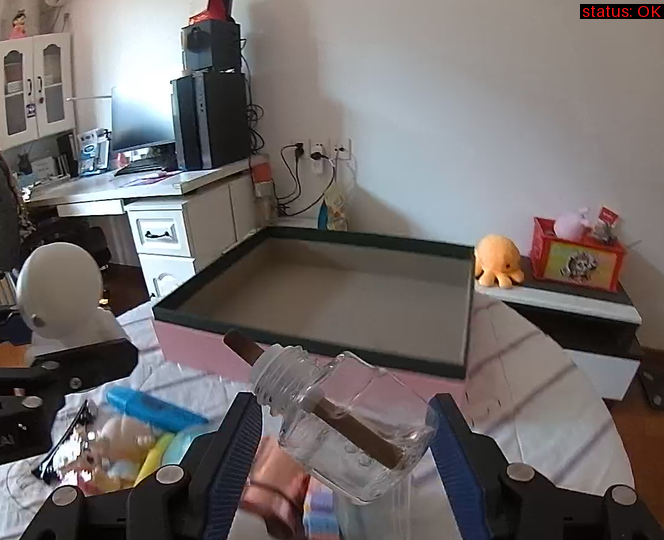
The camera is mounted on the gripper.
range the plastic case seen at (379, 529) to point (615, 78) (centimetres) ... 153.3
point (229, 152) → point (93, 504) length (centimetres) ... 144.4
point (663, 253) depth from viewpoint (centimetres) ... 108.5
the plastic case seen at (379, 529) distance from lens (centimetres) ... 14.8
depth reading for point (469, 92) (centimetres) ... 119.1
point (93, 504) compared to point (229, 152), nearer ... point (93, 504)
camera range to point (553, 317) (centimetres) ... 104.1
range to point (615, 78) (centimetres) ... 94.5
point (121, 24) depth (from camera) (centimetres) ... 153.1
